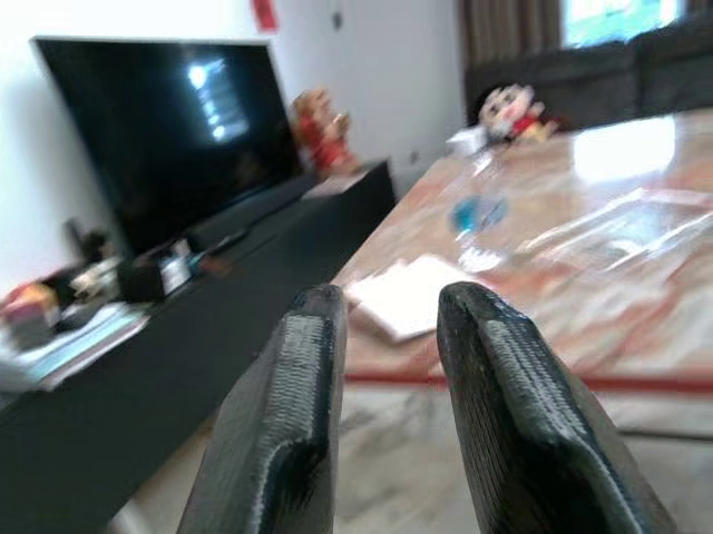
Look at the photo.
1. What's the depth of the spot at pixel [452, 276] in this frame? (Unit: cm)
44.5
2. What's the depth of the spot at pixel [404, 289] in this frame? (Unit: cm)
44.3
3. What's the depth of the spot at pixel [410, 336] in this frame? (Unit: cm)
37.5
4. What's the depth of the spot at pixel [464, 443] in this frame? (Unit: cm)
8.4
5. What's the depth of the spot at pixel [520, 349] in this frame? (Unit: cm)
6.7
